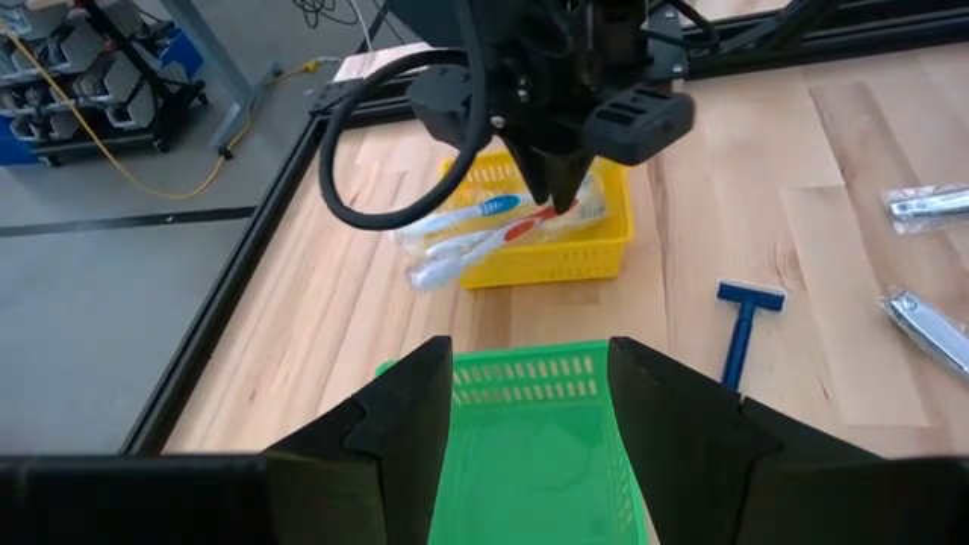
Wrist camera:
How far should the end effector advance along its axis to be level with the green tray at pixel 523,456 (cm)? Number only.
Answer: 15.8
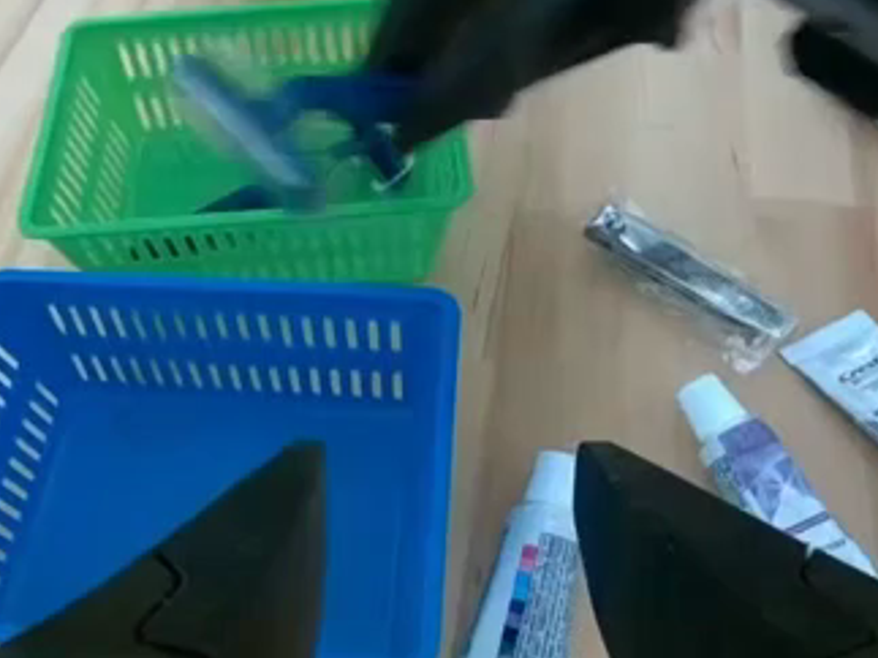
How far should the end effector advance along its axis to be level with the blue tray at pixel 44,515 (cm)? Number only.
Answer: 15.7
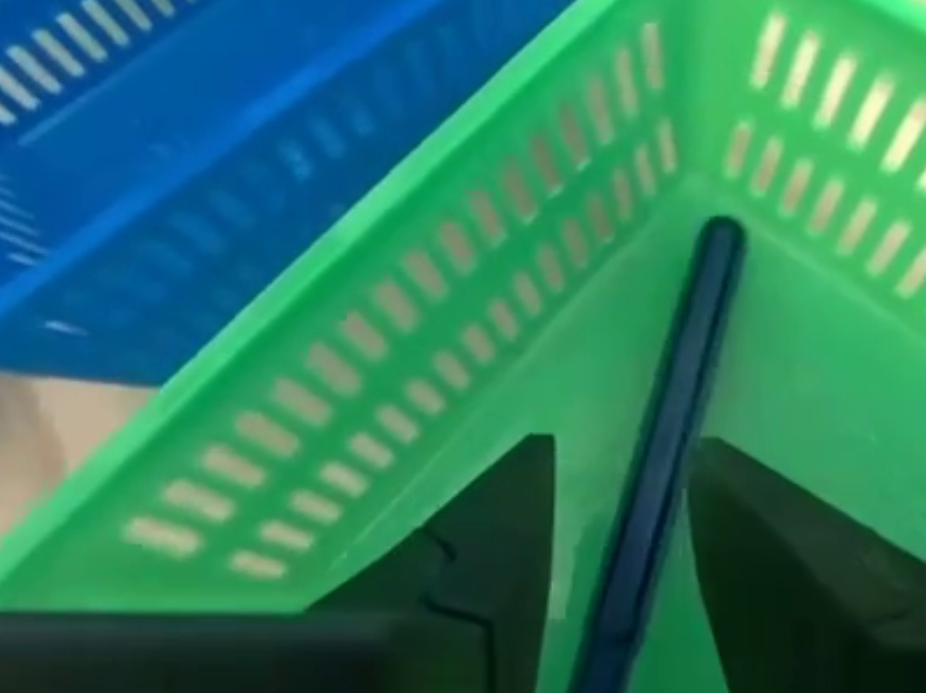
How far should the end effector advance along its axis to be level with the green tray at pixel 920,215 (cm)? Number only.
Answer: 3.7
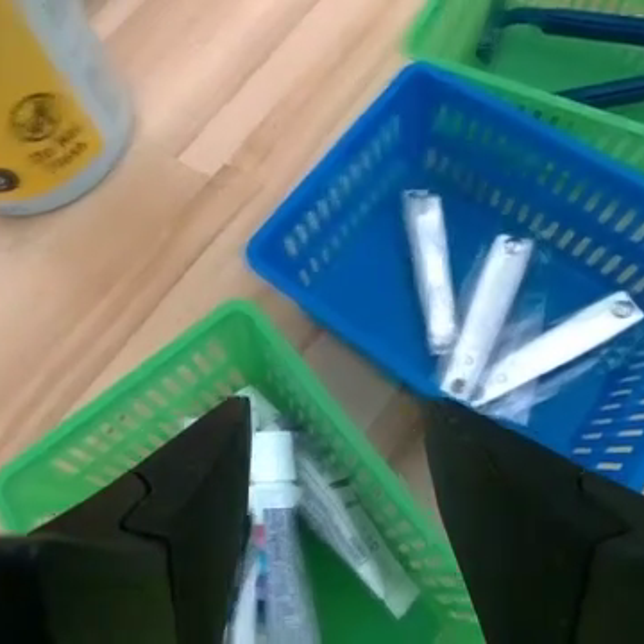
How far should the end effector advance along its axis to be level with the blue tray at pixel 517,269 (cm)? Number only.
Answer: 14.6
